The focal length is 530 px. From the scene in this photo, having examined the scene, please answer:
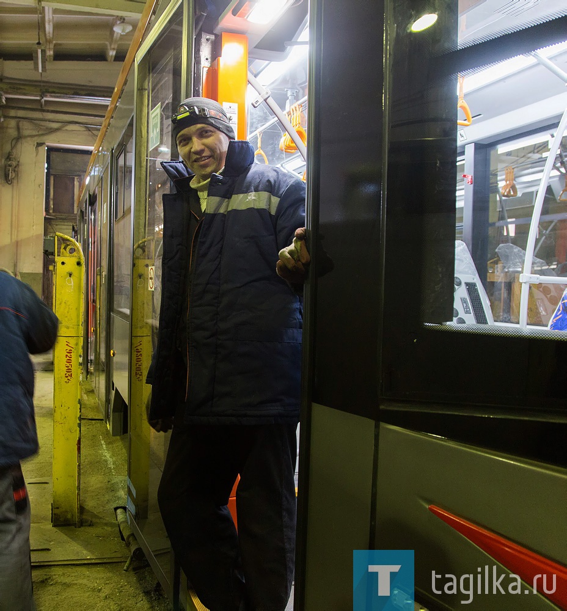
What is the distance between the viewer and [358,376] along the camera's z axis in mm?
933

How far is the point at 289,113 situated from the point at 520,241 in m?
2.95

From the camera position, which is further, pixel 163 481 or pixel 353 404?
pixel 163 481

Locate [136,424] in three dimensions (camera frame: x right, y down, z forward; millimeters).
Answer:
(-747, 604, 2680)

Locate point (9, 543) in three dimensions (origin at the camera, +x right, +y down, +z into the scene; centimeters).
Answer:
(-79, 68, 151)

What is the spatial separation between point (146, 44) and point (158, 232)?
890 millimetres

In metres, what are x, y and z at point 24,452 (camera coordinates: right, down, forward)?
(-0.74, 0.42, 1.51)

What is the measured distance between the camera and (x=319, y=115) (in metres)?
1.05

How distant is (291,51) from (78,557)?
282 centimetres

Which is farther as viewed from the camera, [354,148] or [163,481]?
[163,481]

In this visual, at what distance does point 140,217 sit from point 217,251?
1.21 m

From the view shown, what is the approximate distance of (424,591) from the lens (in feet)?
2.68

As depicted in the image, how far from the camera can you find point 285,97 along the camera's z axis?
4027 mm

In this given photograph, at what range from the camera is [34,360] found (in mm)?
9773

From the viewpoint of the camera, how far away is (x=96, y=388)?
5.87m

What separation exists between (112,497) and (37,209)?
8366 mm

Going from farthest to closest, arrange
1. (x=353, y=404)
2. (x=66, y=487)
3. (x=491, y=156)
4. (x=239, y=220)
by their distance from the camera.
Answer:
(x=66, y=487) > (x=239, y=220) > (x=491, y=156) > (x=353, y=404)

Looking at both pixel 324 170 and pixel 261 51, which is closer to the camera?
pixel 324 170

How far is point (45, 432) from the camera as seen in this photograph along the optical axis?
4.97m

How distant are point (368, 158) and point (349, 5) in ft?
1.00

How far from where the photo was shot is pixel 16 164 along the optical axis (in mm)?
10156

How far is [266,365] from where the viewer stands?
4.78 ft

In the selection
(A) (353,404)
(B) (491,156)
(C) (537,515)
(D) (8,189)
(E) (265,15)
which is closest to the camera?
(C) (537,515)
